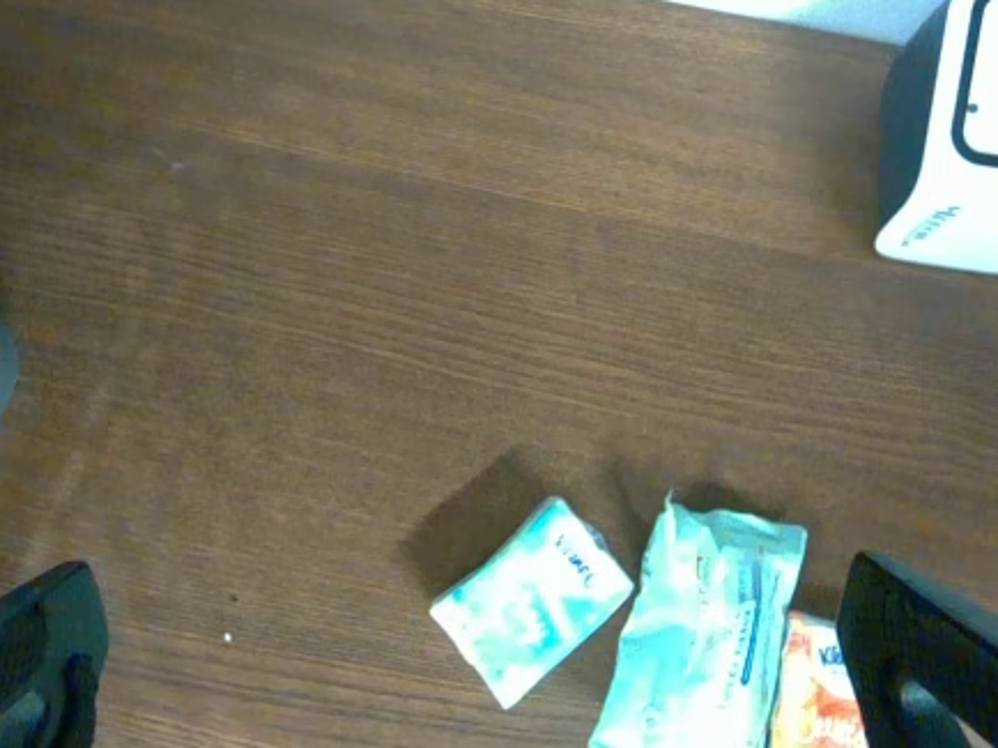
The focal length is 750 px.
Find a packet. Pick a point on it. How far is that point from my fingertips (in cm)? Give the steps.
Where the fingertips would meet: pixel (469, 600), depth ≈ 9.5 cm
Packet: pixel (530, 606), depth ≈ 31.6 cm
Ahead = object depth - fingertip depth = 31.6 - 9.5 = 22.1 cm
Right of the fingertips ≈ 2.3 cm
Down from the fingertips ≈ 8.1 cm
Distance = √(ahead² + right² + down²) = √(22.1² + 2.3² + 8.1²) = 23.6 cm
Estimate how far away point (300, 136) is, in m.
0.41
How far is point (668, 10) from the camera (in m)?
0.45
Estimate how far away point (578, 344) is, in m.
0.38
